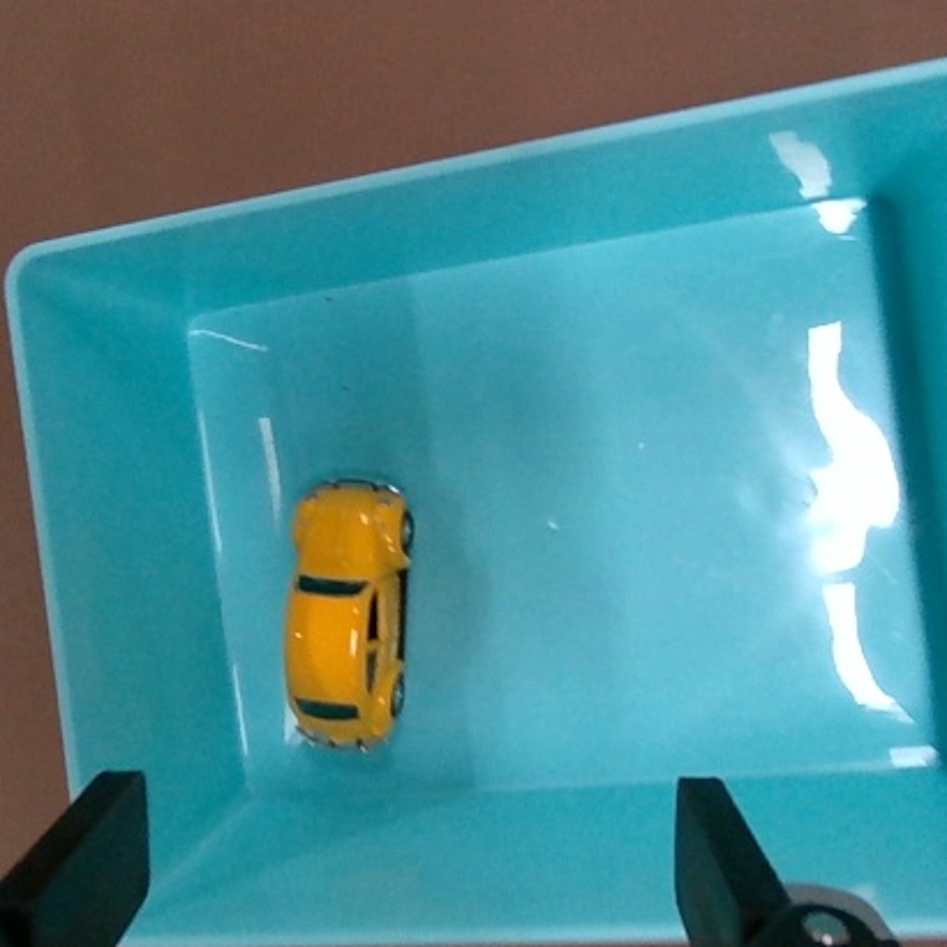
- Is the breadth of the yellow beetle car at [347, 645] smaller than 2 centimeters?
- no
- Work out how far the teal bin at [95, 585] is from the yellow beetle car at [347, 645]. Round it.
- 9 centimeters or so.
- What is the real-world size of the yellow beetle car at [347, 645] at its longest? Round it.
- 11 centimeters end to end.
